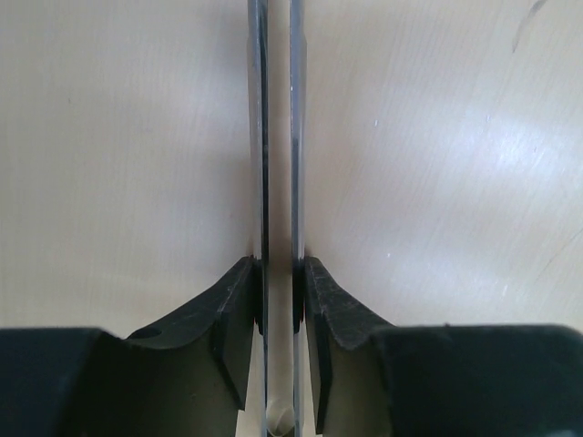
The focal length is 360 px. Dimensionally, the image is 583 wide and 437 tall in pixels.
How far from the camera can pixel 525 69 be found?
4.94 inches

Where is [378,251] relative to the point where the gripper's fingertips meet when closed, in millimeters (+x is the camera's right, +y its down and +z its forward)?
(41, -4, 0)

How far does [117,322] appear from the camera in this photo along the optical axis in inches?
6.42

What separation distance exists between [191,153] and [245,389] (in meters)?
0.088

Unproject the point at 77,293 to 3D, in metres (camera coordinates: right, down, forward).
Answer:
(-0.097, 0.031, 0.158)

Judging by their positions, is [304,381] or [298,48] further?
[304,381]

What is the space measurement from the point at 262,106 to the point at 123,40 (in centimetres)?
5.4

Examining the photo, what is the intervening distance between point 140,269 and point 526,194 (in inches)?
6.39

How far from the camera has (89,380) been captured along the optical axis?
0.036 m

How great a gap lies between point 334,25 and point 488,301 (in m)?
0.131

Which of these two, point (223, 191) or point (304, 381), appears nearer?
point (223, 191)

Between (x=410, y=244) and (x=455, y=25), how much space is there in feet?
0.269

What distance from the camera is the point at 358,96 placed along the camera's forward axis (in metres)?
0.129

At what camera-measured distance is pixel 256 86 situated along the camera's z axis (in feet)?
0.420

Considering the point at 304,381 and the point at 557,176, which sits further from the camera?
the point at 304,381

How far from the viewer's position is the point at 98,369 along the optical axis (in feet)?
0.125

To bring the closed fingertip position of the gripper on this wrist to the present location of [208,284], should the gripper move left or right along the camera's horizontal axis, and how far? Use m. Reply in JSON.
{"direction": "left", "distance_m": 0.032}

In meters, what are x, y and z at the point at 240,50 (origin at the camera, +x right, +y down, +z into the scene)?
(-0.019, -0.061, 0.125)

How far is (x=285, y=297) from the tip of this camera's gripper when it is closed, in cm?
1.6

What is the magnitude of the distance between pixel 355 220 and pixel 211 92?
0.242 feet

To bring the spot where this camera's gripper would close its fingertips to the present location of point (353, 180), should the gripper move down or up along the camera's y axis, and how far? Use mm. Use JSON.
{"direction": "up", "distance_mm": 33}

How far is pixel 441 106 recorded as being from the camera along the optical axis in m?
0.130

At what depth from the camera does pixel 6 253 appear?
152mm

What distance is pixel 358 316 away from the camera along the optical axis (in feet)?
0.274

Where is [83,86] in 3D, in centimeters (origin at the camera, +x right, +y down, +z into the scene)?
(-7.7, -5.0, 12.9)
